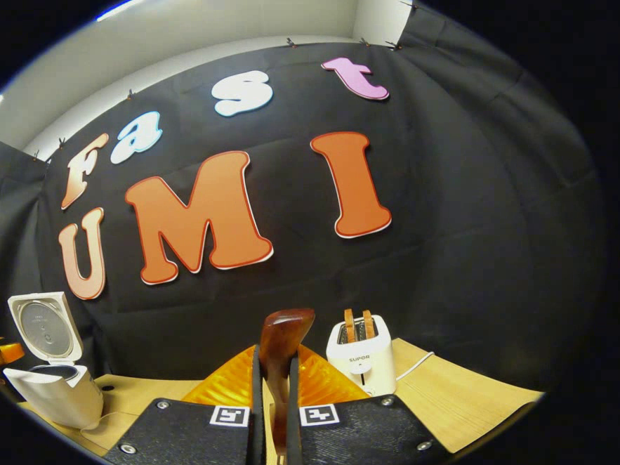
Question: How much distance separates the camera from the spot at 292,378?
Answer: 8.8 centimetres

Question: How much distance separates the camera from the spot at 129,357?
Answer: 43.9 centimetres

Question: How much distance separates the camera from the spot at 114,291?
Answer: 44.2 centimetres

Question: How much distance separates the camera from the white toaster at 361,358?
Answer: 31.9 centimetres

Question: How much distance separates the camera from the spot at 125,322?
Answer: 44.1 centimetres

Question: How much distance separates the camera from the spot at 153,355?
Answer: 45.1 centimetres

